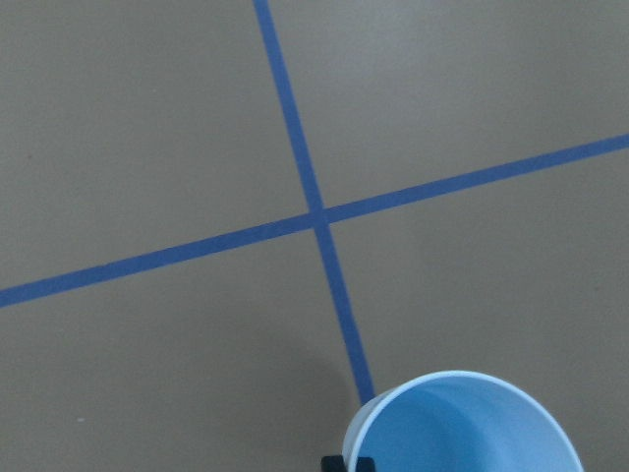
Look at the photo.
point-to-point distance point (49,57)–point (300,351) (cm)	25.3
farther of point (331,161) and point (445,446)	point (331,161)
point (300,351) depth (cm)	27.8
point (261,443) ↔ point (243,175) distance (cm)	16.4
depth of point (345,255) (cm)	29.3
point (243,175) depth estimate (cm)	29.7
